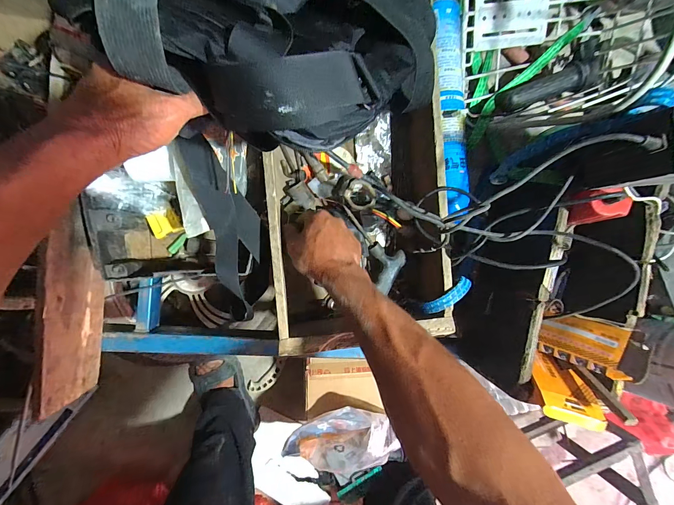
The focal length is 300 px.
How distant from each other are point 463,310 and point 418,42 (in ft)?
1.298

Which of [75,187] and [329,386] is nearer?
[75,187]

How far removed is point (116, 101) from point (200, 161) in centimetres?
11.9

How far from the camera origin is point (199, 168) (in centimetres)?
34.4

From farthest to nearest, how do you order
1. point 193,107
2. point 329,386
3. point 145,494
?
point 145,494 → point 329,386 → point 193,107

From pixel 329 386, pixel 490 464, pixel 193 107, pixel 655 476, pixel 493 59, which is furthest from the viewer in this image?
pixel 655 476

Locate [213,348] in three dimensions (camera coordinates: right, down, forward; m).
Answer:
(-0.194, 0.149, 0.469)

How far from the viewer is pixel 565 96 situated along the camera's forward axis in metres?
0.500

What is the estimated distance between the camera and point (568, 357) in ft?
1.281

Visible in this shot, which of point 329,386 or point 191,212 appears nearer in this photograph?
point 191,212

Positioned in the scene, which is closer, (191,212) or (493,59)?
(191,212)

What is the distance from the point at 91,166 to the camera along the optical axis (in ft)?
0.726

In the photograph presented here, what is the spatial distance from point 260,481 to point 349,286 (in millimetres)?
807

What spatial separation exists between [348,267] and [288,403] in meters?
0.733

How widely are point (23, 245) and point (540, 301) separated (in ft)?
1.646

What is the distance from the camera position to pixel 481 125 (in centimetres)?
46.1

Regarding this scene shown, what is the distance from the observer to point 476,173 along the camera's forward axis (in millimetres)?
511

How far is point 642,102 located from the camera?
300mm

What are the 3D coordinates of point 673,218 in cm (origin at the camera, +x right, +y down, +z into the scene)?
(52.2, -5.2, 46.5)

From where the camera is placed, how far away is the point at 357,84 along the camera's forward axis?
237 millimetres

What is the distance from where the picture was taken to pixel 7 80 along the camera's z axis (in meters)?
0.416

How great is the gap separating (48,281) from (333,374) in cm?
47.6

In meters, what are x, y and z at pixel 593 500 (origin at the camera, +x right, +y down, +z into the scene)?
(0.914, 0.887, 1.072)
